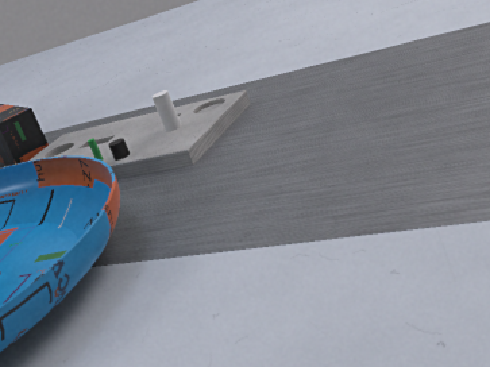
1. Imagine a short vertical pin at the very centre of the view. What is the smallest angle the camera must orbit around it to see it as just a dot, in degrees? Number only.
70
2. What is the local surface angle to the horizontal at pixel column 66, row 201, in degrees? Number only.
26
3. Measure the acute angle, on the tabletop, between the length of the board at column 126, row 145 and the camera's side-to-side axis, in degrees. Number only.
22
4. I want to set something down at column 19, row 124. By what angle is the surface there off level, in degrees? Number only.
89
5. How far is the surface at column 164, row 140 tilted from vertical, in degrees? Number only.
90
